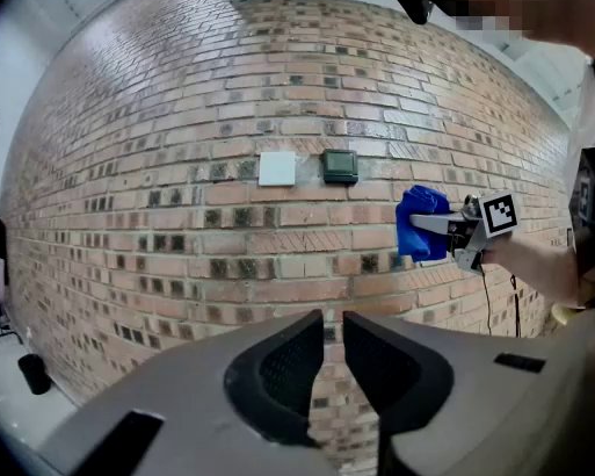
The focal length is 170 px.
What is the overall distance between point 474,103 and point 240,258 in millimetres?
1154

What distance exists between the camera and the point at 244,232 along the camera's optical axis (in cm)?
40.5

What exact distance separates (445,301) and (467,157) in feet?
1.734

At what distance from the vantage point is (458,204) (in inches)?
16.21

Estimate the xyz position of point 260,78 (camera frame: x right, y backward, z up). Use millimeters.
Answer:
(-132, -412, 472)

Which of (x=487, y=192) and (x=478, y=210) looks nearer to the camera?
(x=478, y=210)

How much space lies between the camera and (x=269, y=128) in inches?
16.17

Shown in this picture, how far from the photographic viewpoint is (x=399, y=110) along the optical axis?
1.361ft

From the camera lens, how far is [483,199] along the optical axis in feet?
0.590

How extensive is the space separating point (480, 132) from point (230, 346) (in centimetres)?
99.9

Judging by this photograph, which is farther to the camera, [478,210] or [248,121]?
[248,121]

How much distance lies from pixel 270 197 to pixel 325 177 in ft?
0.456

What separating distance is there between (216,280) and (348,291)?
0.314 m

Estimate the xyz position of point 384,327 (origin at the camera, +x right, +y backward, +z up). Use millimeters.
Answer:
(43, -78, -47)

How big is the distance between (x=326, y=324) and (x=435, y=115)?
30.40 inches

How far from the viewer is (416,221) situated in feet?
0.884

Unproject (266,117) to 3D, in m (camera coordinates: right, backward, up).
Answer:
(-0.094, -0.411, 0.317)

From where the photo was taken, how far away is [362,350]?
8.5 cm

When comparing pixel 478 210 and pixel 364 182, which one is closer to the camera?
pixel 478 210

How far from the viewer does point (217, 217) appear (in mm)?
405

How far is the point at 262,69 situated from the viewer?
1.352 feet
